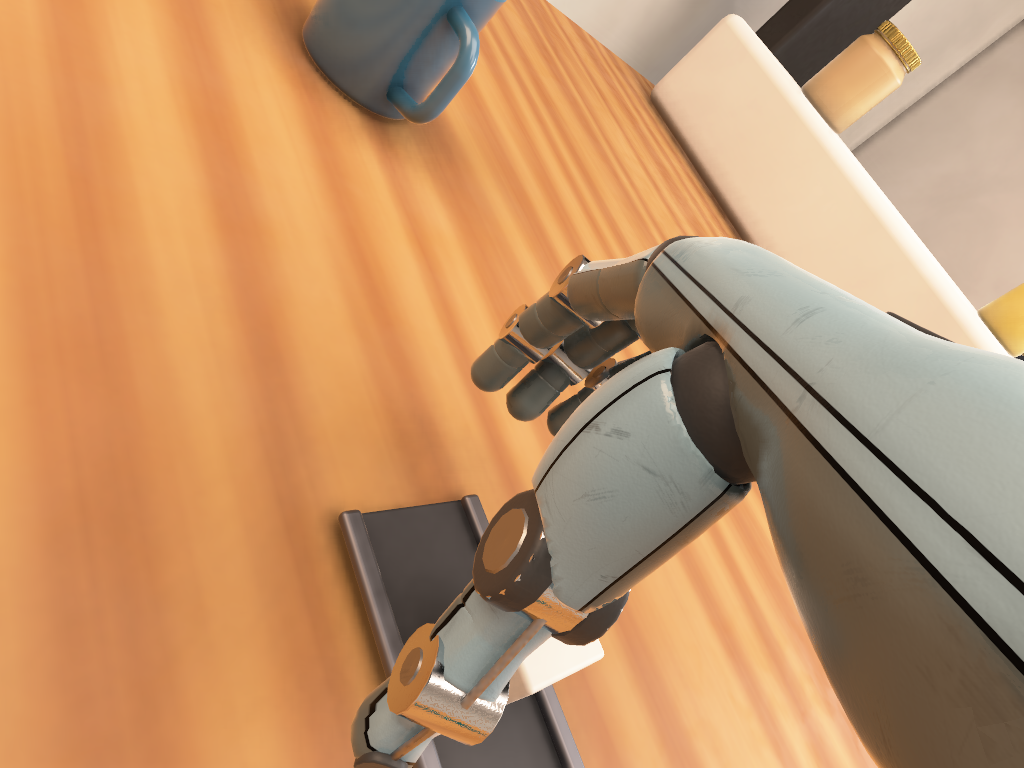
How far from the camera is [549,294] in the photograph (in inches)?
8.37

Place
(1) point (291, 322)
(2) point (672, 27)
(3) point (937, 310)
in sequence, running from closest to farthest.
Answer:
1. (1) point (291, 322)
2. (3) point (937, 310)
3. (2) point (672, 27)

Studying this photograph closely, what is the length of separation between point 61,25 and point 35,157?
8.2cm

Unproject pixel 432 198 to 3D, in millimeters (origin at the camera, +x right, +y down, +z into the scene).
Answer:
(-48, -111, 393)

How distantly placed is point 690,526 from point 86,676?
0.145 m

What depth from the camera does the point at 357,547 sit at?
215mm

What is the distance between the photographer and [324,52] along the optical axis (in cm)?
37.4

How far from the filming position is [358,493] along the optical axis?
237 mm

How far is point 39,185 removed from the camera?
217 millimetres

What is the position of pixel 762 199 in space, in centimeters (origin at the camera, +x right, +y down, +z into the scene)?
(35.1, -25.8, 91.7)

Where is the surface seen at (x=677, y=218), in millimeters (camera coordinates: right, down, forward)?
(194, -194, 766)

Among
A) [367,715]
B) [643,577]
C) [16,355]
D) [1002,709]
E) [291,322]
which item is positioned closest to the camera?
[1002,709]

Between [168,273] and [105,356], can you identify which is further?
[168,273]

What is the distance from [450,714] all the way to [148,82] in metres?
0.284

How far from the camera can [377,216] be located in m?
0.343

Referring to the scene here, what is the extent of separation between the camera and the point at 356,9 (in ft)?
1.169

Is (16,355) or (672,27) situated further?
(672,27)

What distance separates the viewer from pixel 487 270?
39.1 cm

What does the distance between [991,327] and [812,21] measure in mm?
1085

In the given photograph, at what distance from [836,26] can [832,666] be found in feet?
6.276

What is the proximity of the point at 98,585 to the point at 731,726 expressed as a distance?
0.278 metres

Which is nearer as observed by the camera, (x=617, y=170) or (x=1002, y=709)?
(x=1002, y=709)

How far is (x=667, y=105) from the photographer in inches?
40.12
